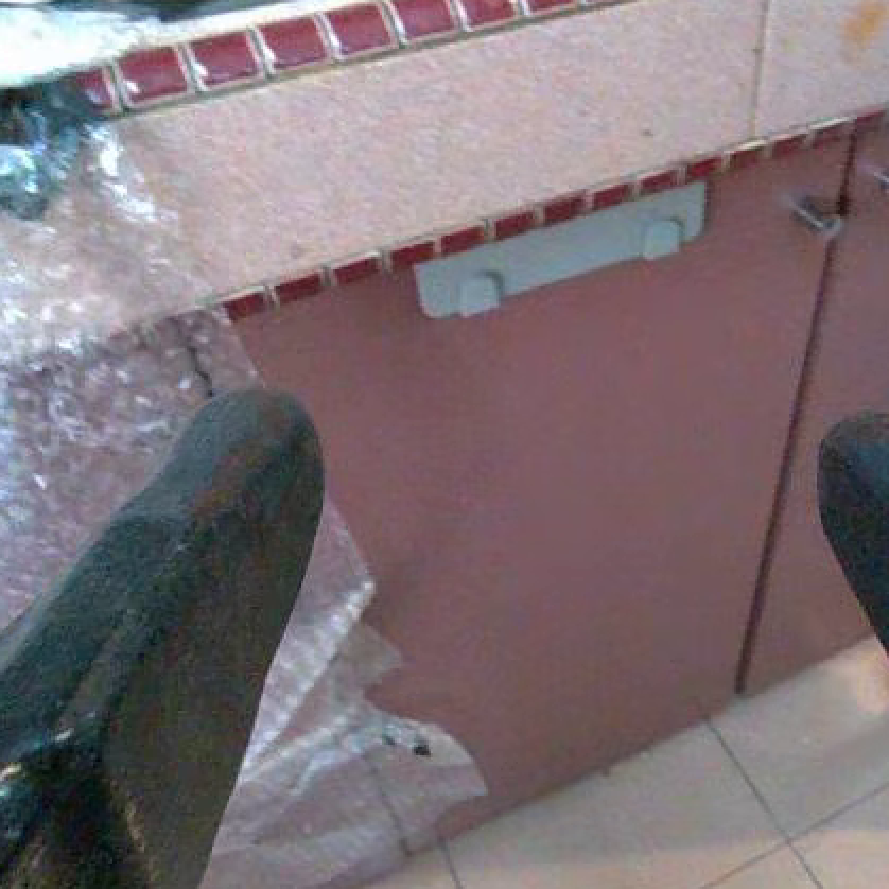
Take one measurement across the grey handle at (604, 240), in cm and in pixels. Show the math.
True size ≈ 14.9 cm
Edges: (418, 298), (705, 210)
Size in the image = sqrt((705 - 418)^2 + (298 - 210)^2) = 300 px
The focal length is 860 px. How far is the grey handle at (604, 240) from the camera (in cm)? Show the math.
Distance = focal length * true size / size in the image = 860 * 14.9 / 300 = 42.7 cm
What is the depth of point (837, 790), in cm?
83.5
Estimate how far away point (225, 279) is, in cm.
28.6
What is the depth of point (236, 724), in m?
0.079
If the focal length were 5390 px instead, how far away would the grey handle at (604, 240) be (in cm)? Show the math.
Distance = focal length * true size / size in the image = 5390 * 14.9 / 300 = 267.7 cm
